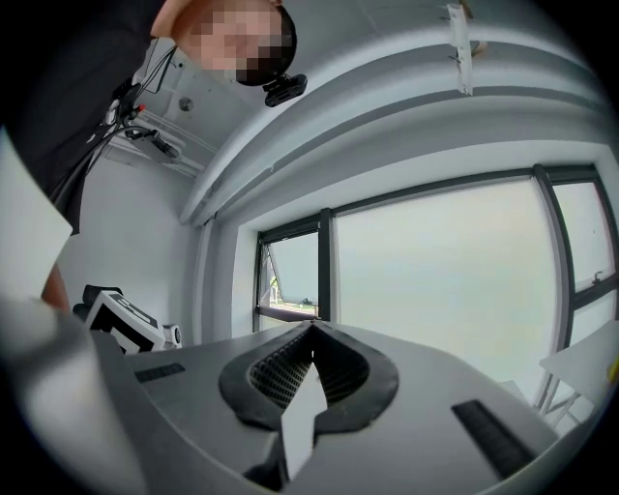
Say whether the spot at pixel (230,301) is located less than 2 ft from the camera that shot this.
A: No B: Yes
A

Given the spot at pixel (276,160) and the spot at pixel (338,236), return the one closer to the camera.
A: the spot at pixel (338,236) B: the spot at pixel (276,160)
B

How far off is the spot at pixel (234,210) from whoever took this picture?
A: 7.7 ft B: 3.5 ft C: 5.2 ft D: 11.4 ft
C

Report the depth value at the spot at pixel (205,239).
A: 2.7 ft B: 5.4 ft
B

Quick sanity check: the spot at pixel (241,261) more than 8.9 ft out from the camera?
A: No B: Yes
A

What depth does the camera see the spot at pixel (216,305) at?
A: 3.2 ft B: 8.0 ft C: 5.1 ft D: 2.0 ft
C

